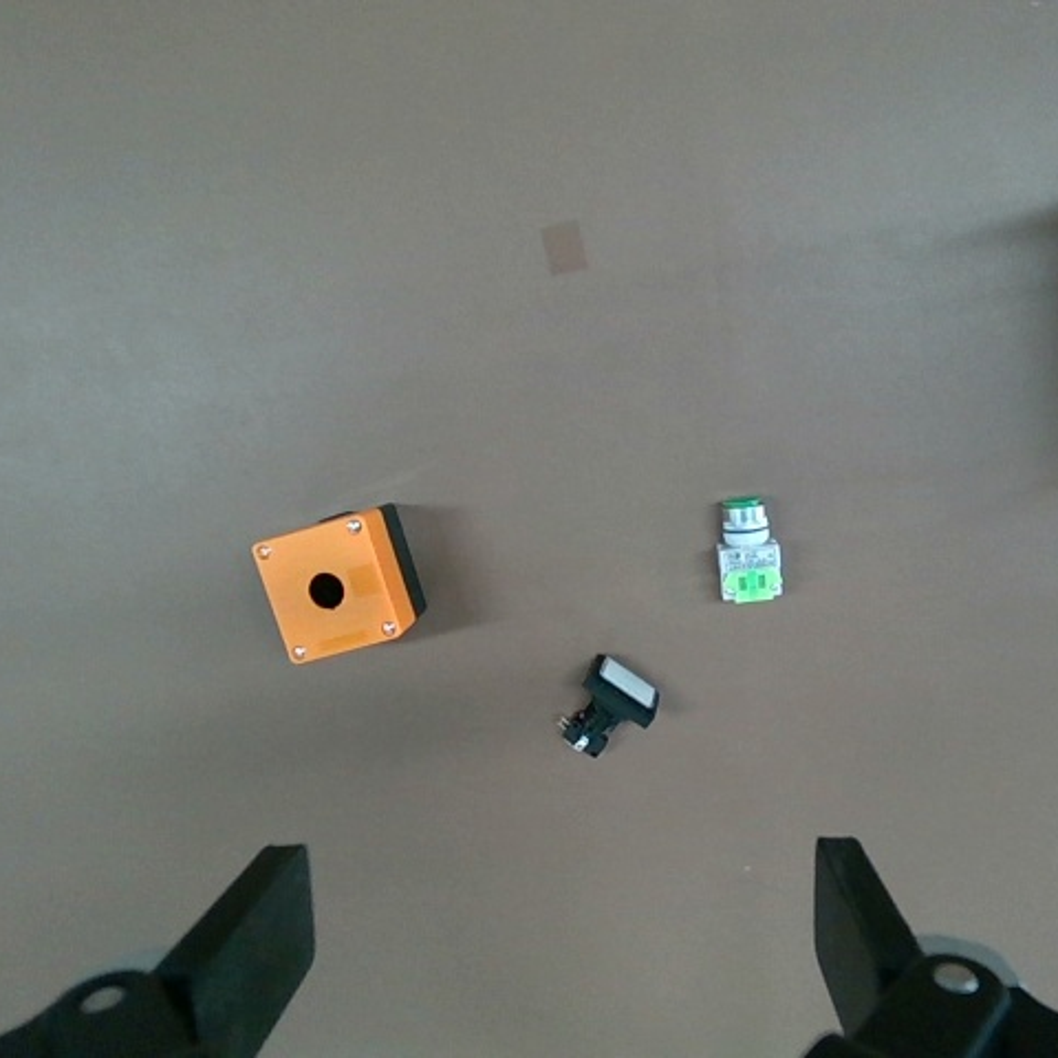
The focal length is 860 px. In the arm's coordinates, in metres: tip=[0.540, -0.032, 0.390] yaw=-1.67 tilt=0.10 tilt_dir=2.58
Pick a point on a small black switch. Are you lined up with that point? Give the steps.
Small black switch: at (611, 704)
Where the gripper would land: (632, 528)
Error right in the picture ≈ -0.014 m
Error up in the picture ≈ -0.106 m
Picture right, in the arm's axes = (cos(yaw), sin(yaw)) = (cos(-1.67), sin(-1.67)) = (-0.099, -0.995)
Picture up, in the arm's axes = (-sin(yaw), cos(yaw)) = (0.995, -0.099)
Move = error right × picture right + error up × picture up = -0.014 × (-0.099, -0.995) + (-0.106) × (0.995, -0.099) = (-0.104, 0.024) m
New position = tip + move = (0.540, -0.032) + (-0.104, 0.024) = (0.436, -0.008) m
Distance to move = √((-0.104)² + 0.024²) = 0.107 m
Lined up (within 0.02 m)? 0.107 ≥ 0.02, so no
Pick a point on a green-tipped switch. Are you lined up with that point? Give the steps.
Green-tipped switch: at (750, 558)
Where the gripper would land: (632, 528)
Error right in the picture ≈ 0.074 m
Error up in the picture ≈ -0.016 m
Picture right, in the arm's axes = (cos(yaw), sin(yaw)) = (cos(-1.67), sin(-1.67)) = (-0.099, -0.995)
Picture up, in the arm's axes = (-sin(yaw), cos(yaw)) = (0.995, -0.099)
Move = error right × picture right + error up × picture up = 0.074 × (-0.099, -0.995) + (-0.016) × (0.995, -0.099) = (-0.023, -0.072) m
New position = tip + move = (0.540, -0.032) + (-0.023, -0.072) = (0.517, -0.104) m
Distance to move = √((-0.023)² + (-0.072)²) = 0.076 m
Lined up (within 0.02 m)? 0.076 ≥ 0.02, so no
